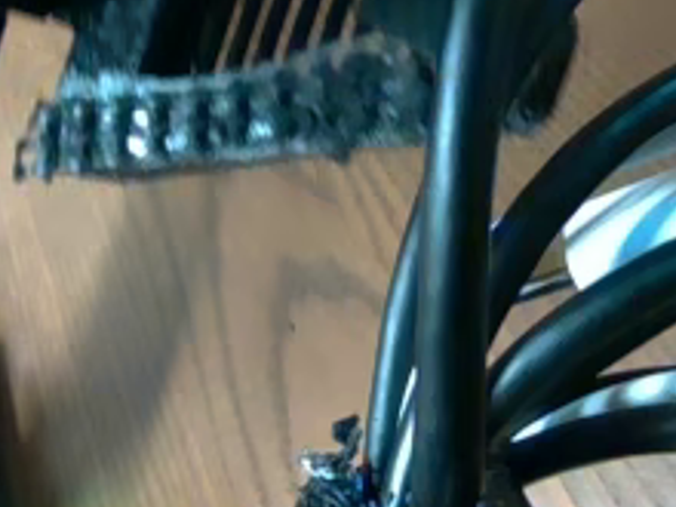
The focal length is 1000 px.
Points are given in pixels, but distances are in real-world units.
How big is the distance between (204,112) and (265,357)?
0.830ft

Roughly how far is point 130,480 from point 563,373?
0.334m

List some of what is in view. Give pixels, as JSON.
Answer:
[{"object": "black cable", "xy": [462, 118]}]

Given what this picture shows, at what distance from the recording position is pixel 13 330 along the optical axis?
51.4cm

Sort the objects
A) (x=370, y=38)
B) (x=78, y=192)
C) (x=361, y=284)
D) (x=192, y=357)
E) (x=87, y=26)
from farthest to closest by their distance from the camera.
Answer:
(x=78, y=192) > (x=192, y=357) > (x=361, y=284) > (x=87, y=26) > (x=370, y=38)

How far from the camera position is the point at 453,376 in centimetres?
8.2

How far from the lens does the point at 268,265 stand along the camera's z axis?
39.8 centimetres

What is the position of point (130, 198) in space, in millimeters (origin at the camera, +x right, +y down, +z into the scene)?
(-100, -27, 488)

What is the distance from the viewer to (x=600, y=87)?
319 millimetres

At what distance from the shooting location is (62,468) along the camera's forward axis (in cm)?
43.9

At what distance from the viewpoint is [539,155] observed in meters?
0.326

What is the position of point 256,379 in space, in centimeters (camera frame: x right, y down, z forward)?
(-3.0, 4.7, 37.9)

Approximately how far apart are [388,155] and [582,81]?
8.2 cm

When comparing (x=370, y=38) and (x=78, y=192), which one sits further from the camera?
(x=78, y=192)

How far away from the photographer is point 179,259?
0.440m

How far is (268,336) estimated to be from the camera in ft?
1.256

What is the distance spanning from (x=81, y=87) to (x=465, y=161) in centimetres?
8.0

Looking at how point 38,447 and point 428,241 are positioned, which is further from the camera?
point 38,447
